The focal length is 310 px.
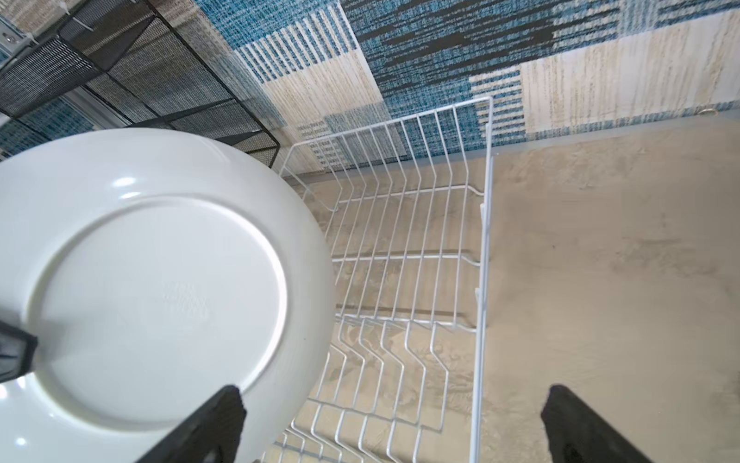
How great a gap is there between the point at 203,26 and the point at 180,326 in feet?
1.67

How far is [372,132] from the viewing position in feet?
1.86

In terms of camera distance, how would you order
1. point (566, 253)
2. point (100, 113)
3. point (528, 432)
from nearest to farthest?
point (528, 432) → point (566, 253) → point (100, 113)

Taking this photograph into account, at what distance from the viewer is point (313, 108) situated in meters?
0.58

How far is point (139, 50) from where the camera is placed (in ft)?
1.92

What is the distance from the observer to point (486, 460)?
28.6 centimetres

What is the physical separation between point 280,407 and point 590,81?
1.621ft

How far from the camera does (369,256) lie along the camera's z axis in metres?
0.48

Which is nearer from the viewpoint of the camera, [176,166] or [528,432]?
[176,166]

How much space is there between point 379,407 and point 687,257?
356 mm

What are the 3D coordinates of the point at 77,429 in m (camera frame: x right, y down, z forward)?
(-0.131, 0.083, 0.153)

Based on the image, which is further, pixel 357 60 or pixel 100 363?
pixel 357 60

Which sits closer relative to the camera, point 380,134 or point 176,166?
point 176,166

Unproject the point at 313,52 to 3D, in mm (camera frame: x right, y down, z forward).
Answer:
(-85, -259, 490)

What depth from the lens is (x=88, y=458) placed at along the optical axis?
0.499 ft

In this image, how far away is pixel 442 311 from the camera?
38.1cm

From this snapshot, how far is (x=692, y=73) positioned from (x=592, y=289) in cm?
28.6

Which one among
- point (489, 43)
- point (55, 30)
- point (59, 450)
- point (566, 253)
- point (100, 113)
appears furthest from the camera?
point (100, 113)

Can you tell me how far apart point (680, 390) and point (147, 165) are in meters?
0.42

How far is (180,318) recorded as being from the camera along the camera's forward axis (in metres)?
0.18

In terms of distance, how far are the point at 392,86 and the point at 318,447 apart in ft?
1.56

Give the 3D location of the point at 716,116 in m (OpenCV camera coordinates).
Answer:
(0.438, -0.137, 0.358)

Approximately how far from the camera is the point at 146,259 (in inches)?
7.10
